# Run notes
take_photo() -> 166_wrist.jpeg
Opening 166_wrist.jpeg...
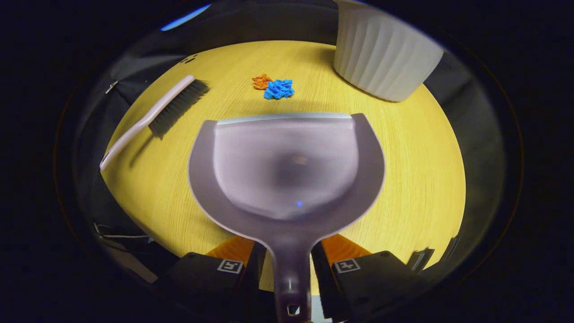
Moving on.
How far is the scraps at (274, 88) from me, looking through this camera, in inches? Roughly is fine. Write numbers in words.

eight inches

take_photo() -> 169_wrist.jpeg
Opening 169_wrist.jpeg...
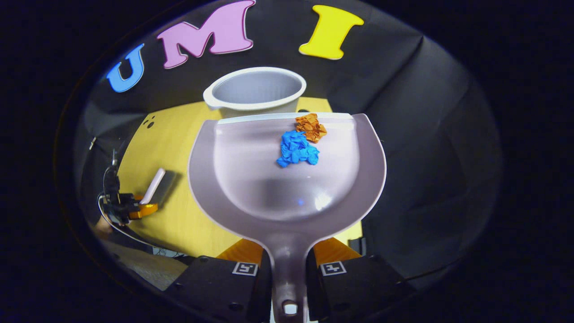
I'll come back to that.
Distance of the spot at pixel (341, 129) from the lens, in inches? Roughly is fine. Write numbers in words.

seven inches

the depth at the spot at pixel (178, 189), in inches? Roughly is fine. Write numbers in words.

ten inches

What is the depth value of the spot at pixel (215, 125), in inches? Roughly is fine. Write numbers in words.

seven inches

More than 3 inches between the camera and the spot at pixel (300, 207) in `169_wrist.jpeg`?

yes

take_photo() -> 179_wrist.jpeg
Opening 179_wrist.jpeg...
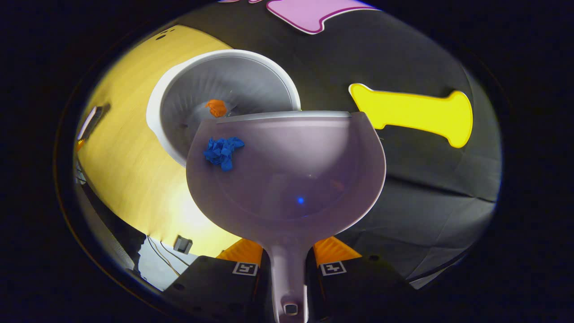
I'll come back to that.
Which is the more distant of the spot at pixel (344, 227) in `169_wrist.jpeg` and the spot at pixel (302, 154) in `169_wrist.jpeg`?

the spot at pixel (302, 154) in `169_wrist.jpeg`

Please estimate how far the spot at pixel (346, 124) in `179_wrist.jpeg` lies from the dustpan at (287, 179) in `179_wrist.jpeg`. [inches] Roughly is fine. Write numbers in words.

four inches

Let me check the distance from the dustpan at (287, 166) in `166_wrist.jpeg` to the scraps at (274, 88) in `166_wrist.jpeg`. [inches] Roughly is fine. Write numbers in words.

six inches

